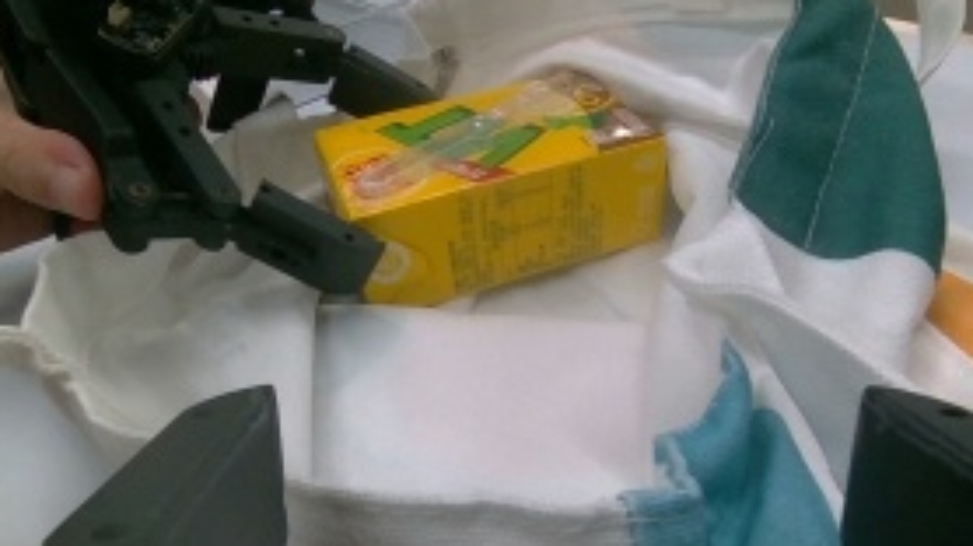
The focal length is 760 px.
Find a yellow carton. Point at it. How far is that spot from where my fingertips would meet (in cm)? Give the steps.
Where the fingertips would meet: at (556, 425), depth ≈ 11.2 cm
Yellow carton: at (505, 183), depth ≈ 23.8 cm
Forward = object depth - fingertip depth = 23.8 - 11.2 = 12.6 cm
Right of the fingertips ≈ -0.6 cm
Down from the fingertips ≈ -6.8 cm
Total distance = √(forward² + right² + down²) = √(12.6² + (-0.6)² + (-6.8)²) = 14.3 cm
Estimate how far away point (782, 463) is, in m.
0.15
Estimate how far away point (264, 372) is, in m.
0.22
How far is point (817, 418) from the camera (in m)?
0.14
